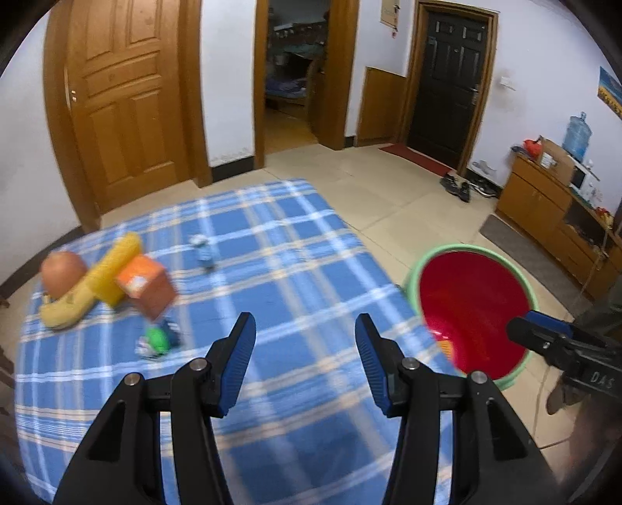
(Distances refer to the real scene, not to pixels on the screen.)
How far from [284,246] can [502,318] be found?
0.41m

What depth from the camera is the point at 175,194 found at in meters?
1.44

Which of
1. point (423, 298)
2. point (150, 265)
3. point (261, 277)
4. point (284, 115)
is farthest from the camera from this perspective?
point (284, 115)

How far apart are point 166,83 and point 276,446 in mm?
1785

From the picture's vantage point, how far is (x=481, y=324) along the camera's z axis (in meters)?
0.38

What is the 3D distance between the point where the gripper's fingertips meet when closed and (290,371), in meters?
0.09

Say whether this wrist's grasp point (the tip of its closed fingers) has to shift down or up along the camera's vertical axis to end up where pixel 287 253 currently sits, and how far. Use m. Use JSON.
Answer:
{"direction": "up", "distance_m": 0.038}

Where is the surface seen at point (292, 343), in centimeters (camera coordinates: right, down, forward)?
(-1.5, 7.9, 20.7)

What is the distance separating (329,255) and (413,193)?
5.281ft

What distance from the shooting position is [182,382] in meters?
0.06

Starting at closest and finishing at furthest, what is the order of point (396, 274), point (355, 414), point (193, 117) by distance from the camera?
point (355, 414) → point (396, 274) → point (193, 117)

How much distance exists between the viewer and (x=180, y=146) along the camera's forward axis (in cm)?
139.1

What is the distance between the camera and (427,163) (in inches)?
86.70

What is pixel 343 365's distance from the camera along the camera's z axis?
0.636 feet

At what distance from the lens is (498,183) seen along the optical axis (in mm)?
1770

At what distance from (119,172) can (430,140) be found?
10.016 feet

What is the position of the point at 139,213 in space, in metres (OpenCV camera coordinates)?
(-1.106, -0.282, 1.266)

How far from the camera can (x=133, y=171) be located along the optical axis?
4.142ft

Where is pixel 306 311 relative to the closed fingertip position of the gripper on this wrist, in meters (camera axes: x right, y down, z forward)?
(-0.001, 0.019, 0.102)

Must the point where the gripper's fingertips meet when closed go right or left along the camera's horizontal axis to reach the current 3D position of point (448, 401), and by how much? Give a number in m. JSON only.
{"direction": "right", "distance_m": 0.049}

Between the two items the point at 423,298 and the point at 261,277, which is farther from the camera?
the point at 423,298

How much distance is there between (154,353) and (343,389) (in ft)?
0.56

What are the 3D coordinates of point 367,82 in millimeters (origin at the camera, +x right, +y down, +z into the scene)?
(566, -1673, 1787)

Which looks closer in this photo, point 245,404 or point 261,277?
point 245,404

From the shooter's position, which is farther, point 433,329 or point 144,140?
point 144,140

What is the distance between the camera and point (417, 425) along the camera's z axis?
0.05 metres

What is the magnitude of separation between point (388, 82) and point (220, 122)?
5.871ft
